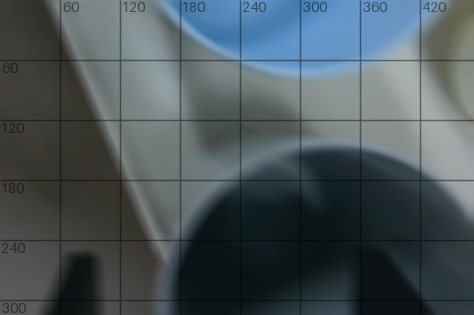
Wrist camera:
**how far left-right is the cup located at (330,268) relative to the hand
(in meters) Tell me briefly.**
It's 0.037 meters right.

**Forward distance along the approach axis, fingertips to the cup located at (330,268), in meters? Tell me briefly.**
Close to 0.026 meters.

